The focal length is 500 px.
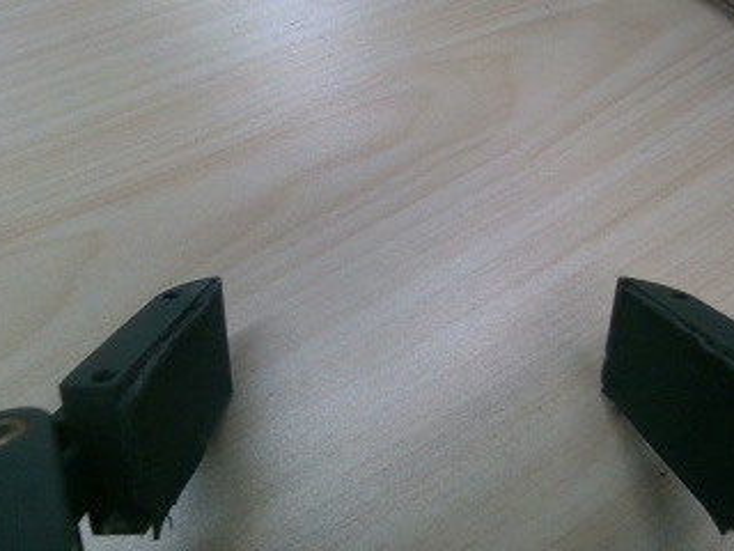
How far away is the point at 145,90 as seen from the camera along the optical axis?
0.149m

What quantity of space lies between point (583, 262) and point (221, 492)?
9.5 cm

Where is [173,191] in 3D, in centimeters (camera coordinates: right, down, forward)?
(-5.1, -2.2, 13.1)

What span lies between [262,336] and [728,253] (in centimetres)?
11.4

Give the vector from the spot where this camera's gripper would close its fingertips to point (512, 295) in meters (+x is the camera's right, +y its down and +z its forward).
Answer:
(0.024, -0.003, 0.002)

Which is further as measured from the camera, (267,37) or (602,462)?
(267,37)

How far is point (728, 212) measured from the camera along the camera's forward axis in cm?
12.7

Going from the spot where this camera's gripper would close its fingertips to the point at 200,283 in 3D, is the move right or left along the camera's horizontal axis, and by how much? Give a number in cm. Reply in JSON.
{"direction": "left", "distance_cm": 3.9}

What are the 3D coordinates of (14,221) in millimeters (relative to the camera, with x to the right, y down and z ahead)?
(-90, -14, 126)

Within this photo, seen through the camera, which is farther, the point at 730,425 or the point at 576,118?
the point at 576,118

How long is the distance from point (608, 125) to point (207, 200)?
0.114 metres

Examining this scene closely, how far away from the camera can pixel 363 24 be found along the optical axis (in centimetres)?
16.3

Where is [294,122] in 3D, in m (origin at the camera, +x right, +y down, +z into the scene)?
(-0.021, -0.044, 0.142)

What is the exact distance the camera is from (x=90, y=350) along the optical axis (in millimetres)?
109

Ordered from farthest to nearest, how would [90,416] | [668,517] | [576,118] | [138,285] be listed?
[576,118] → [138,285] → [668,517] → [90,416]

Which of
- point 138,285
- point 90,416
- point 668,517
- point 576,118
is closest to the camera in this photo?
point 90,416

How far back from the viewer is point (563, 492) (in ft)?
0.313

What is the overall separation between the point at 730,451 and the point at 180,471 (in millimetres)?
75

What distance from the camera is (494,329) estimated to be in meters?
0.112

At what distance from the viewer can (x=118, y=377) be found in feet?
0.200

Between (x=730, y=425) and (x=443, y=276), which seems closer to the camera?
(x=730, y=425)

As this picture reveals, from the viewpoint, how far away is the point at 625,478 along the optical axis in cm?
9.7

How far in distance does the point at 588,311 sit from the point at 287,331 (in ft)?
0.225

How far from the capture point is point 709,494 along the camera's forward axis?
2.65 inches

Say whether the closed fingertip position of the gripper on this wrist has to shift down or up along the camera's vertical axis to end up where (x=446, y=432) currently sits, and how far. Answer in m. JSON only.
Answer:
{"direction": "down", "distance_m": 0.024}

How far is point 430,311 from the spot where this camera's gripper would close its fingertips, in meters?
0.005

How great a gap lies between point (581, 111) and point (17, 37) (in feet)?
0.589
